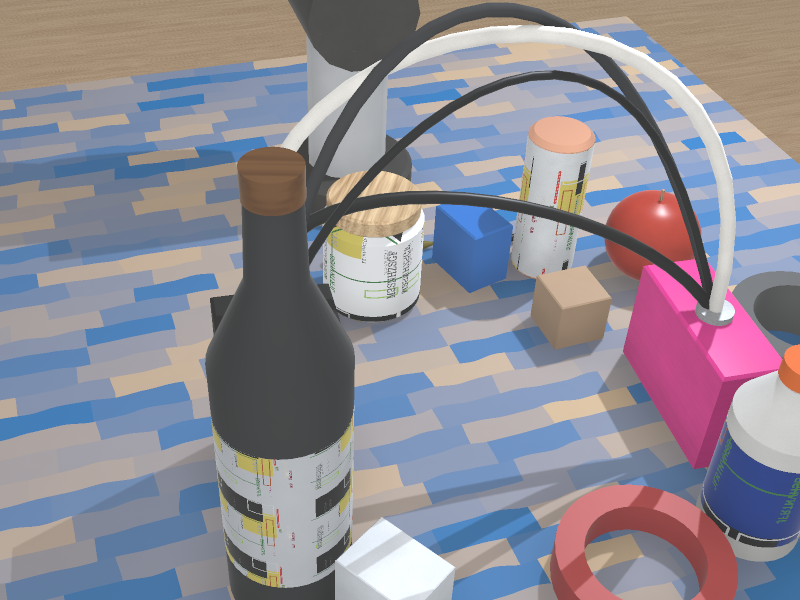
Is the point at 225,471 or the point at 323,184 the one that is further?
the point at 323,184

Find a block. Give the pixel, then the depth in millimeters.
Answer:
[472, 244], 832 millimeters

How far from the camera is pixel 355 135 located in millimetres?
901

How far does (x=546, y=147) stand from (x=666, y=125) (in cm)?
34.6

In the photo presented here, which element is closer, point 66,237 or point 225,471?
point 225,471

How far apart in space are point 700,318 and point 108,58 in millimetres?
2079

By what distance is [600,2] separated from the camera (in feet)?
9.35

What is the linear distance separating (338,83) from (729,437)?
43.7 centimetres

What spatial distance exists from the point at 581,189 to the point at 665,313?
0.14 metres

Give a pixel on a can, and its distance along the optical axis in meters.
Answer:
(552, 186), 0.816 meters

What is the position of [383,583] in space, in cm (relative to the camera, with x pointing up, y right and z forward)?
(-16.1, -0.9, 58.5)

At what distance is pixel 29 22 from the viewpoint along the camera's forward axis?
2614 mm

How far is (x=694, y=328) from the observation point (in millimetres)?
704

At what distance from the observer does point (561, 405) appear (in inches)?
30.24

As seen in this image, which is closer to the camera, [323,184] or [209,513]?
[209,513]

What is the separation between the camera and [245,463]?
528mm

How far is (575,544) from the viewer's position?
64.2cm

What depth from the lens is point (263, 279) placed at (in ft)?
1.56

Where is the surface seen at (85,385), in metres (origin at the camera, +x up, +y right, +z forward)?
(-0.063, -0.233, 0.764)
